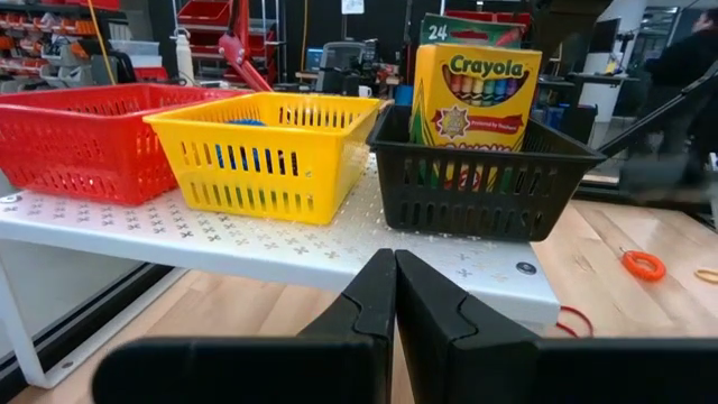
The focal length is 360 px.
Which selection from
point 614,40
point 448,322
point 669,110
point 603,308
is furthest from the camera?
point 614,40

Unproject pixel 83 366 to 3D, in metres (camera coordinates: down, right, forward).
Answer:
(0.124, -0.214, 0.276)

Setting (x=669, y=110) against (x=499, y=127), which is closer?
(x=499, y=127)

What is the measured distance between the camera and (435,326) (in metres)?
0.065

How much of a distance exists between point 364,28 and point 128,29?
8.692 ft

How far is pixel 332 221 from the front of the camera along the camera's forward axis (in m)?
0.217

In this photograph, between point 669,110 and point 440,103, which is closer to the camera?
point 440,103

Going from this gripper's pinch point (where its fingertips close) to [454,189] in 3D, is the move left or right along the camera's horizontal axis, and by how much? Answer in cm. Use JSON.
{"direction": "right", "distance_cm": 3.7}

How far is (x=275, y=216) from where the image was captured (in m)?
0.212

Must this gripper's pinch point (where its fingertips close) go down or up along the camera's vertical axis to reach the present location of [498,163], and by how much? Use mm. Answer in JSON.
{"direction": "up", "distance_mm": 39}

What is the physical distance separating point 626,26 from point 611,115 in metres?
0.900

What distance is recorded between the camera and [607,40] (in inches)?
132.56

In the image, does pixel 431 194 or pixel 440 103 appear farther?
pixel 440 103

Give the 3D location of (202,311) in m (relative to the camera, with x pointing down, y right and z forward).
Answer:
(0.100, -0.151, 0.342)

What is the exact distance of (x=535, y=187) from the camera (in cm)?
18.0

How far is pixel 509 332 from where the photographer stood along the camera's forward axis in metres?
0.058

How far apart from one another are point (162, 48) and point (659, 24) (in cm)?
469.0

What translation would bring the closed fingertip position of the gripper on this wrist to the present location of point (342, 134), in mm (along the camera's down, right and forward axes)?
(-54, -20, 69)

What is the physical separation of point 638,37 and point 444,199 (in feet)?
16.220

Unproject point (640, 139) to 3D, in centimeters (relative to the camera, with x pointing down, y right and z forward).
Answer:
(-11.4, 48.3, 62.4)

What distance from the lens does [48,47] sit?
2.267m

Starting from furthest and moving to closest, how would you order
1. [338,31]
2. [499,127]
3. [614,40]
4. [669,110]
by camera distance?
[338,31]
[614,40]
[669,110]
[499,127]

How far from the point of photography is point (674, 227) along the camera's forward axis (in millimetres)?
578

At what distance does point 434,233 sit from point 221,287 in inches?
10.27

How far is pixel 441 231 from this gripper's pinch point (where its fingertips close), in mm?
99

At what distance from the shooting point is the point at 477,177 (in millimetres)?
181

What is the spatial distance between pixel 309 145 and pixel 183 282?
0.920 feet
